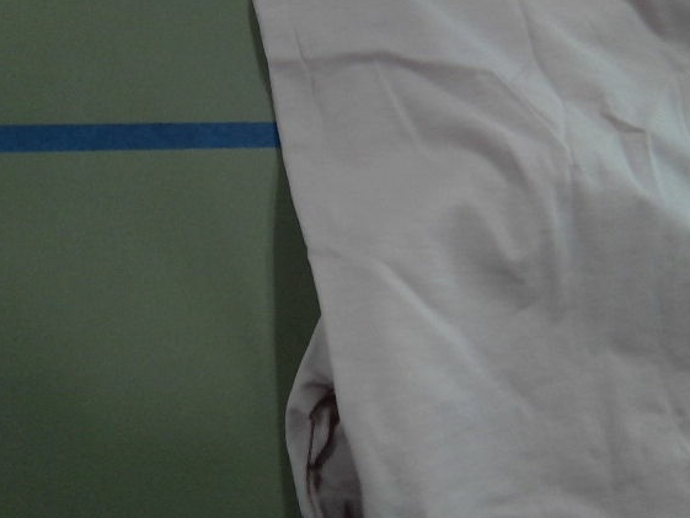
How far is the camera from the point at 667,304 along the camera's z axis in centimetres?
21.2

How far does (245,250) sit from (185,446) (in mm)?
65

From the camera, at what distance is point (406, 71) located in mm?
220

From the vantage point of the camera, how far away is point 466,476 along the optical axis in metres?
0.176

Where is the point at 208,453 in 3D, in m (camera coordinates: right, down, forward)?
(-0.042, 0.060, 0.175)

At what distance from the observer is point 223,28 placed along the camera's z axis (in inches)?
8.40

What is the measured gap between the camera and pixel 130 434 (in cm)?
17.3

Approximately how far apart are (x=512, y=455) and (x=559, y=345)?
0.042 metres

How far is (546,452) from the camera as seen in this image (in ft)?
0.624

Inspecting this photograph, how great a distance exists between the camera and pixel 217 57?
0.689ft

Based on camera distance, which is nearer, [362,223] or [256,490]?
[256,490]

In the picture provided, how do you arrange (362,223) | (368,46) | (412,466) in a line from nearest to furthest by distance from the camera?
(412,466) → (362,223) → (368,46)

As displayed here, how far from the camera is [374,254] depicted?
0.192 m

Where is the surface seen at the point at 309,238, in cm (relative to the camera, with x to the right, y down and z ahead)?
(-1.2, -0.7, 19.2)

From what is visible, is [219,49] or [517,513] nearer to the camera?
[517,513]

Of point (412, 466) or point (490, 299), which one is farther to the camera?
point (490, 299)

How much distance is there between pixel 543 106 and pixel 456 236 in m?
0.068

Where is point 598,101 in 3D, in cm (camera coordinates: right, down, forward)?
(10.1, -6.3, 23.1)

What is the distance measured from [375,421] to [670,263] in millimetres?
132

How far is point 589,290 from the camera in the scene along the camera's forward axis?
0.208 meters

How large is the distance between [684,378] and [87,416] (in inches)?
7.98

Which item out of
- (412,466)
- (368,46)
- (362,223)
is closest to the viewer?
(412,466)

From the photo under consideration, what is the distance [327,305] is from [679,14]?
0.667ft
